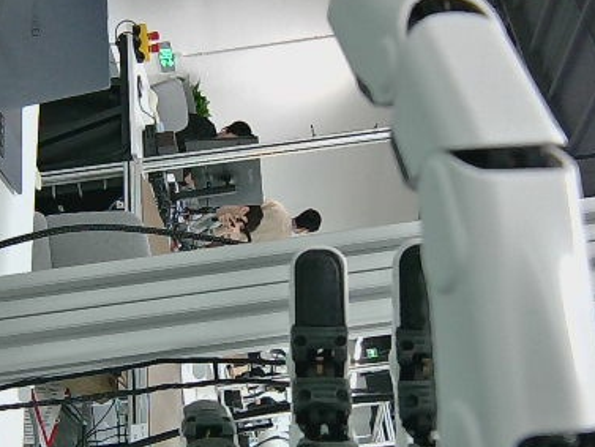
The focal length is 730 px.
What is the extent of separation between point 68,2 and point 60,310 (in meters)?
0.823

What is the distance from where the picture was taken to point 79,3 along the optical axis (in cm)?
111.0

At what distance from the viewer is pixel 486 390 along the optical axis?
0.082 meters

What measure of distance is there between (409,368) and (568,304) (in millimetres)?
128

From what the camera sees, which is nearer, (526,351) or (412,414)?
(526,351)

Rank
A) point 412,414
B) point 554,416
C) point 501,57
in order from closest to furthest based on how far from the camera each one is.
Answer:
1. point 554,416
2. point 501,57
3. point 412,414

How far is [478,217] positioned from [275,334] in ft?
1.105

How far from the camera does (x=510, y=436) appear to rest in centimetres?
8.0

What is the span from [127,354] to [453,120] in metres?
0.348

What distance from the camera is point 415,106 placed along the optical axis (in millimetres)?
98

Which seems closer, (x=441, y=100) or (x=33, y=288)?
(x=441, y=100)

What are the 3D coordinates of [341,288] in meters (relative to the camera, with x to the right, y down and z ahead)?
(0.014, 0.020, 0.229)

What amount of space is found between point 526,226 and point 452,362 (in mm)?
18

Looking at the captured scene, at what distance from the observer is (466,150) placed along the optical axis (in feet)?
0.303

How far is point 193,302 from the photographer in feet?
1.373

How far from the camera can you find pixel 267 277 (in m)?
0.424

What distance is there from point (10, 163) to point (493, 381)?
48.55 inches

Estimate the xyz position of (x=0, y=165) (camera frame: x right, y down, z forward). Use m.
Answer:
(-0.470, -0.093, 1.144)

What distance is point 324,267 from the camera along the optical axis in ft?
0.756

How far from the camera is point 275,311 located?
1.366ft

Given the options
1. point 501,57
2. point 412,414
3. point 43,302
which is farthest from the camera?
point 43,302

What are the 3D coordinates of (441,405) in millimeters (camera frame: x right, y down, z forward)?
(17, 22, 88)

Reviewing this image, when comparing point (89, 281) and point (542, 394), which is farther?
point (89, 281)
